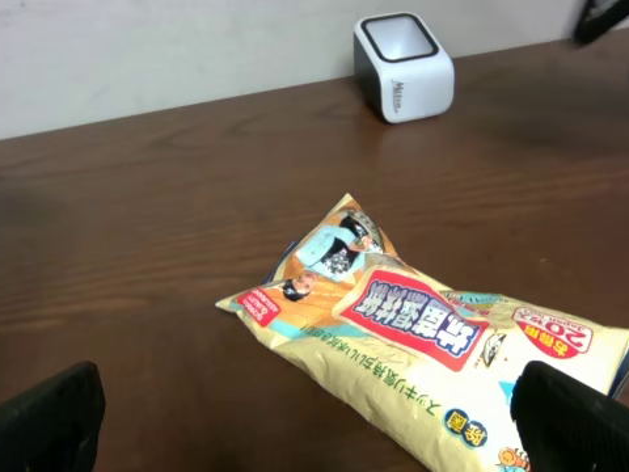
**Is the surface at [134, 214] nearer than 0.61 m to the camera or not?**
Yes

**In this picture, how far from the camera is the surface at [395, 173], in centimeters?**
41.3 cm

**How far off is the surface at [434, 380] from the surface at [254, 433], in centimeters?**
10.0 cm

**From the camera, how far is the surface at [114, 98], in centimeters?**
54.0 cm

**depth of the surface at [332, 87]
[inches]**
22.9 in

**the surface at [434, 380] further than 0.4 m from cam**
No

